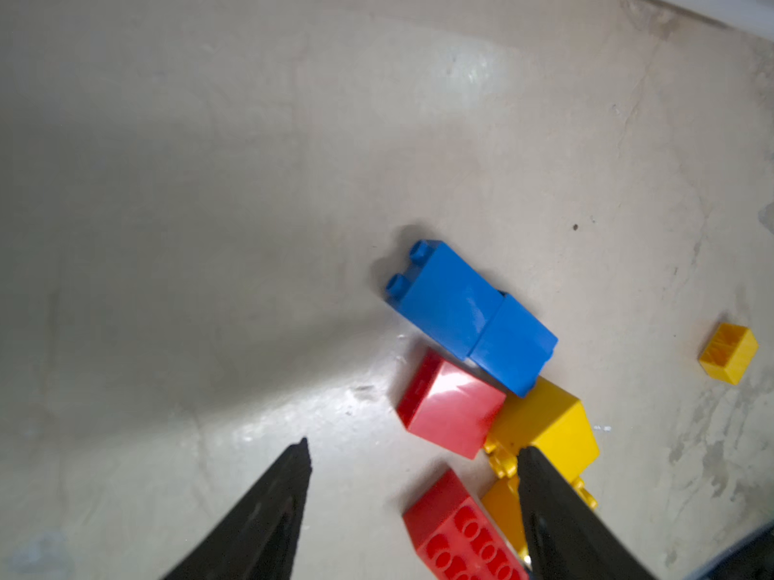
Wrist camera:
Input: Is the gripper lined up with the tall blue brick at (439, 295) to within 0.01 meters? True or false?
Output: false
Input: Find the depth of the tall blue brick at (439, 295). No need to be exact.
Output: 0.13 meters
